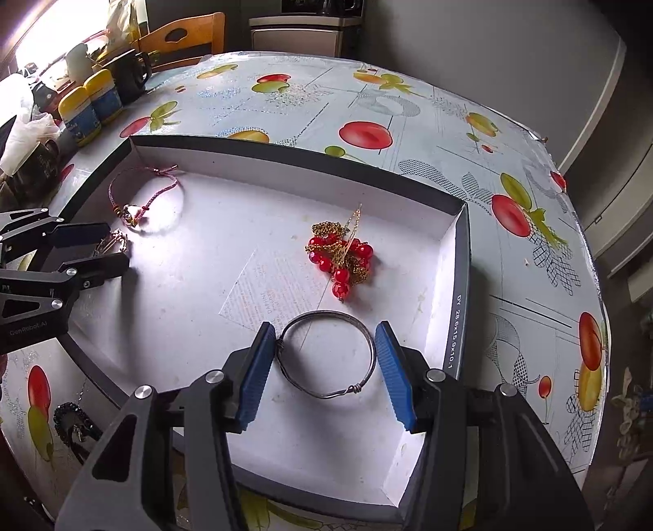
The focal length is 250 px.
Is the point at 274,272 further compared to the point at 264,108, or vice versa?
the point at 264,108

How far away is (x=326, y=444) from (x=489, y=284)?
148mm

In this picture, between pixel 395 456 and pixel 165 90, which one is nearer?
pixel 395 456

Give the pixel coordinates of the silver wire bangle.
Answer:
(327, 360)

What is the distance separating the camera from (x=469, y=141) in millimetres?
248

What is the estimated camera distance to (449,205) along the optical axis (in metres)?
0.14

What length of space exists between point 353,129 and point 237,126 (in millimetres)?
124

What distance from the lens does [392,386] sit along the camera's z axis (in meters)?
0.09

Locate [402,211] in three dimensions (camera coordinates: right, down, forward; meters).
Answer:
(0.052, -0.037, 0.155)

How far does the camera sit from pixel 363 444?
0.336 feet

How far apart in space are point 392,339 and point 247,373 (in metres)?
0.06

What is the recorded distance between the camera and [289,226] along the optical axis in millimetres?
161

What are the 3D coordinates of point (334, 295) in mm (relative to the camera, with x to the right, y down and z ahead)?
(6, 15, 140)

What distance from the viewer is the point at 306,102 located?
0.26m

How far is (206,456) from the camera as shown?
4.2 cm

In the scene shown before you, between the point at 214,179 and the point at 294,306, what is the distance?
0.13 meters

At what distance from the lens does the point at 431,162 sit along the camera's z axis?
21.2 centimetres

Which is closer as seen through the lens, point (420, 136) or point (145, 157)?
point (145, 157)
